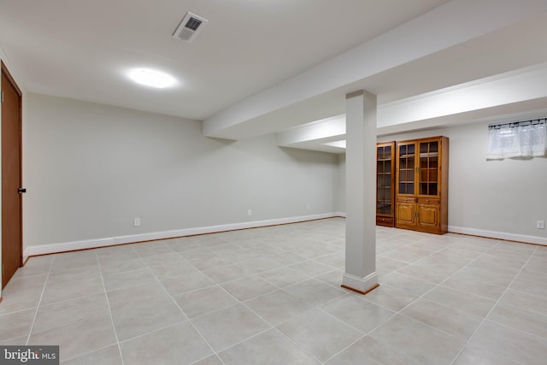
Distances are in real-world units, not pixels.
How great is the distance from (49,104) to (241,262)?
374 cm

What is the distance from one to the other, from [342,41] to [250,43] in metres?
0.83

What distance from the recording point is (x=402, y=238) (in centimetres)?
488

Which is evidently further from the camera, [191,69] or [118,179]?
[118,179]

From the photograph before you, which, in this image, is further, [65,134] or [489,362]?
[65,134]

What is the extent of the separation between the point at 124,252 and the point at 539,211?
715 centimetres

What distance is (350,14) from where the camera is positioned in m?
1.84

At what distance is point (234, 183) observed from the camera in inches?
223

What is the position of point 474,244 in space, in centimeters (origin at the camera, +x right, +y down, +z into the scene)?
(359, 111, 438)

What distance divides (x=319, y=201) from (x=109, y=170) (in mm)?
5338

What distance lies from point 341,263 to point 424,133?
13.7 feet

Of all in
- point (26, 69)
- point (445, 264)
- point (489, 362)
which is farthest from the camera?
point (445, 264)

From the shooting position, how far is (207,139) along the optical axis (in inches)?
207

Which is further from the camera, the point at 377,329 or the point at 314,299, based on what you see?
the point at 314,299

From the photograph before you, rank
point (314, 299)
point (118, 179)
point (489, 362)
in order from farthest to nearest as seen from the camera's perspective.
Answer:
1. point (118, 179)
2. point (314, 299)
3. point (489, 362)

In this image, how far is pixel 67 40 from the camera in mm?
2230

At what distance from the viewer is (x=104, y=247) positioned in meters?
4.09

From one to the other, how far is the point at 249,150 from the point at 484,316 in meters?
4.92

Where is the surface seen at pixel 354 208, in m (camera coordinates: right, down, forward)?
(0.85, 0.28, 2.59)

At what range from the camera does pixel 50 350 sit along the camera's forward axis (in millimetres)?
1637

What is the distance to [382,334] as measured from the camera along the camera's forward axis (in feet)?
5.96

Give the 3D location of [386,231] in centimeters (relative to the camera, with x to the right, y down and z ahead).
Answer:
(257, 110, 556)

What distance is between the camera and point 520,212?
4.59m
